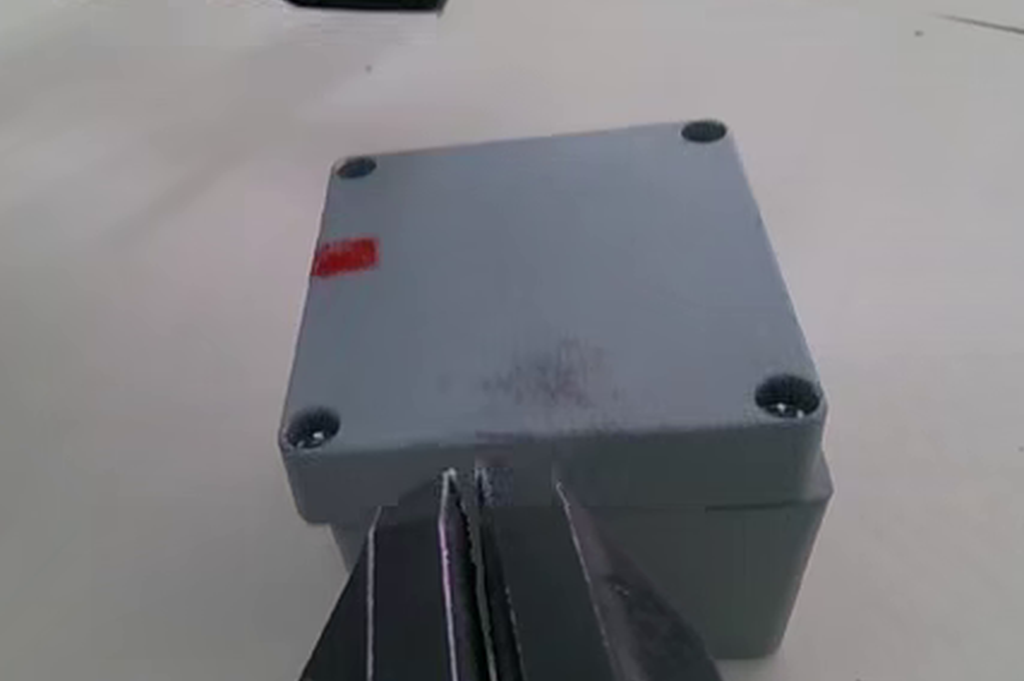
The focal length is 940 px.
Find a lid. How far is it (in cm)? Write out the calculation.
Location: (552, 300)
Opposite edges: (303, 331), (791, 309)
Span in the image = √((791 − 303)² + (331 − 309)²) = 488 px
Actual span ≈ 6.5 cm
Distance from the camera = focal length × actual span / span in the image = 940 × 6.5 / 488 = 12.5 cm
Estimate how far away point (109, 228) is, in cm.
25.4
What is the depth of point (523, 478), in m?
0.11
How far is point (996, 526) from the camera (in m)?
0.16
